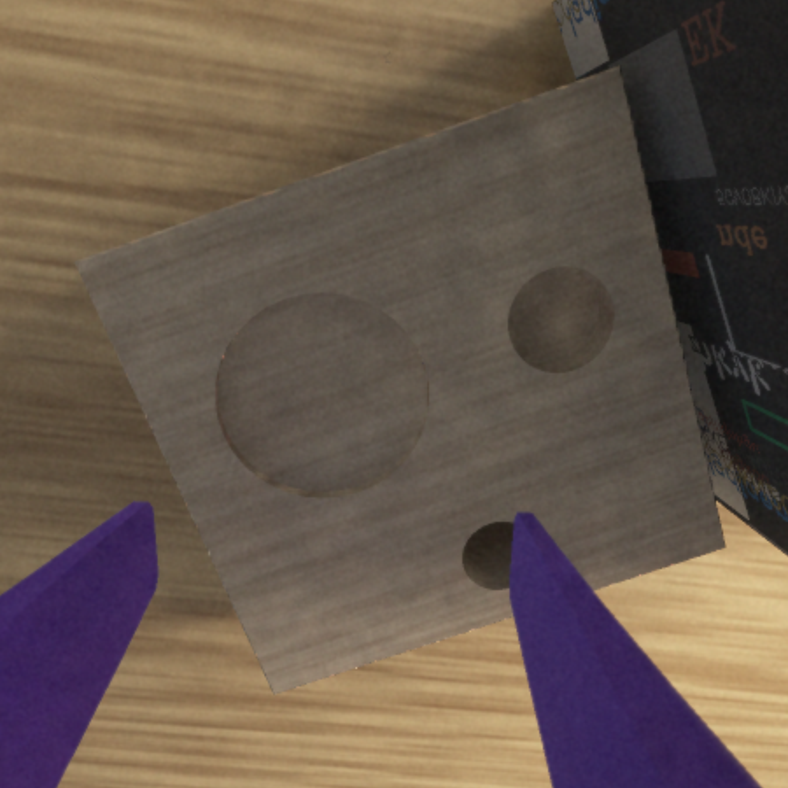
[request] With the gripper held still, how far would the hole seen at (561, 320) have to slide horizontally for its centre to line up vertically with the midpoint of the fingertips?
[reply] 5.9 centimeters
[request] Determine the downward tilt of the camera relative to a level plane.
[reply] 73°
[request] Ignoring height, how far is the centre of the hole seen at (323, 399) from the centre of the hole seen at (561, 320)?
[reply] 5.0 centimeters
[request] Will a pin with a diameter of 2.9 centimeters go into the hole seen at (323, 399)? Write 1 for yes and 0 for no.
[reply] 1
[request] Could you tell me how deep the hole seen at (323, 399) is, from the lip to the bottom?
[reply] 0.3 centimeters
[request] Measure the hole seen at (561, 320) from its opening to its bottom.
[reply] 0.8 centimeters
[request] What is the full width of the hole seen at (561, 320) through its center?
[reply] 2.1 centimeters
